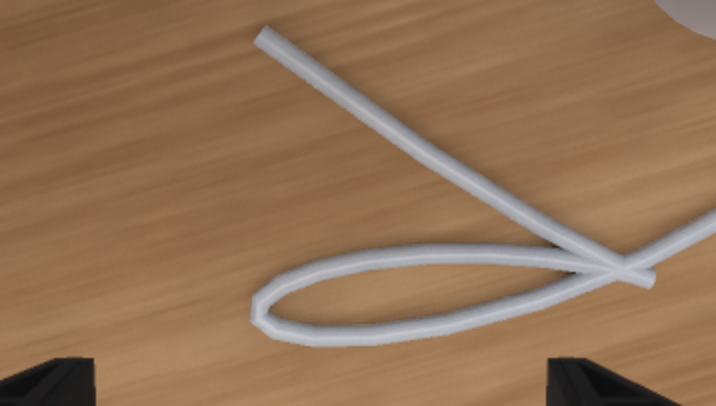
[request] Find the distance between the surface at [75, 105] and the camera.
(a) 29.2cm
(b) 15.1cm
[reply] (a) 29.2cm
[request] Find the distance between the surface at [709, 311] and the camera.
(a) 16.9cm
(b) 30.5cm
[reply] (b) 30.5cm
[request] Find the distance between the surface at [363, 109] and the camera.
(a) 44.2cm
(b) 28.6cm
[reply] (b) 28.6cm
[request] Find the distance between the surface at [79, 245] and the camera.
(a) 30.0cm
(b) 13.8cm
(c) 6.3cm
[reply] (a) 30.0cm
